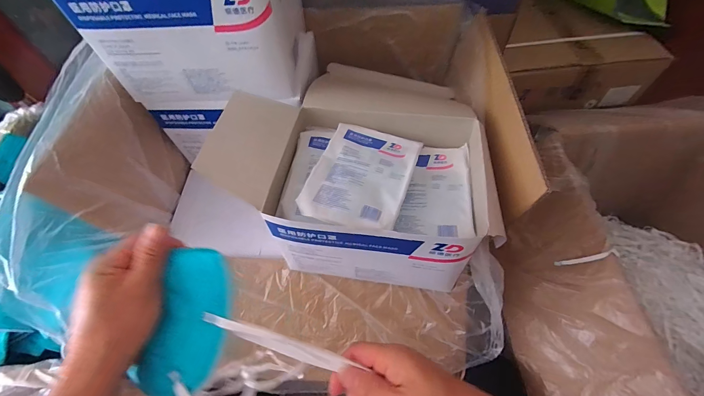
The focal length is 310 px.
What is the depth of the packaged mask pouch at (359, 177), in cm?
42.5
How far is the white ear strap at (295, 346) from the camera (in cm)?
25.5
